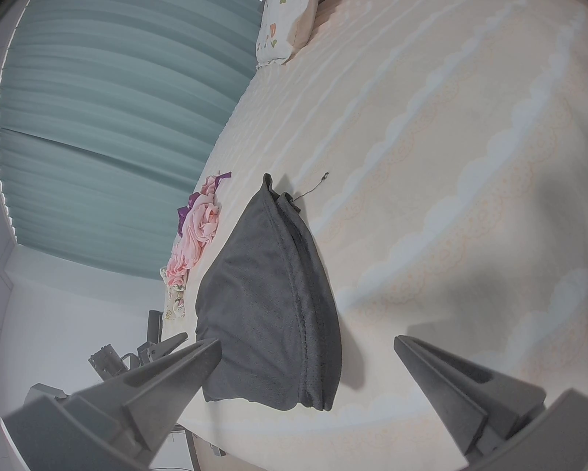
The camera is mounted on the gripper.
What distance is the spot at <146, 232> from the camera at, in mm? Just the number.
1847

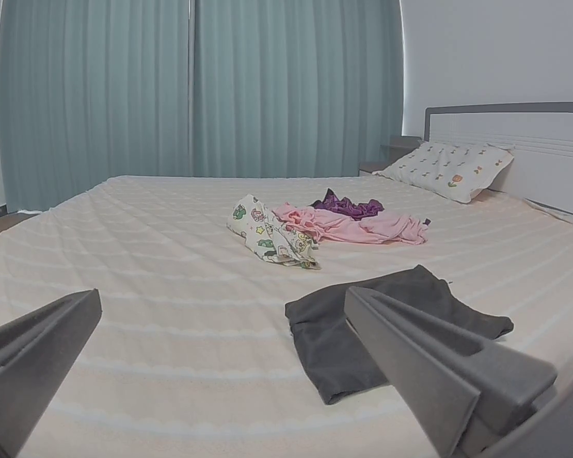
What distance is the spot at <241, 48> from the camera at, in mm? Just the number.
1527

